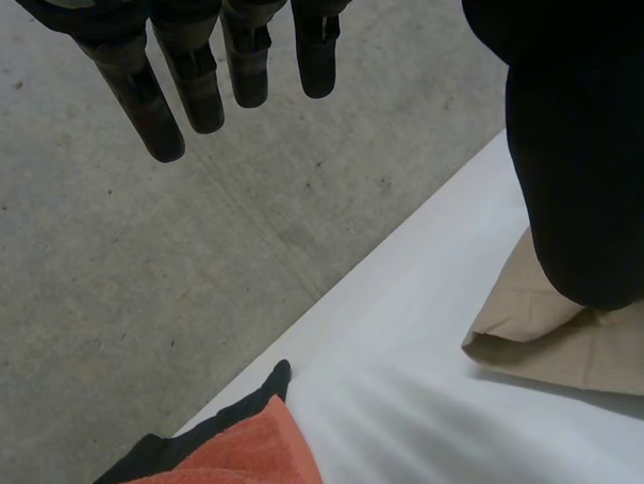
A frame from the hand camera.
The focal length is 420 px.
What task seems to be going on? Probably handling or sorting cloth
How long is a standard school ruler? About 30 cm (12 inches)
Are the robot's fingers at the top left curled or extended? They are extended and slightly spread apart.
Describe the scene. Black robotic fingers reach in from the top, above a white surface and a grey concrete-like floor. A tan cloth lies on the right of the white surface. Orange-red and dark cloth can be seen at the bottom left.
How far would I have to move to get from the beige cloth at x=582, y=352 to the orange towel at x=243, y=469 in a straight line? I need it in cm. around 26.3 cm
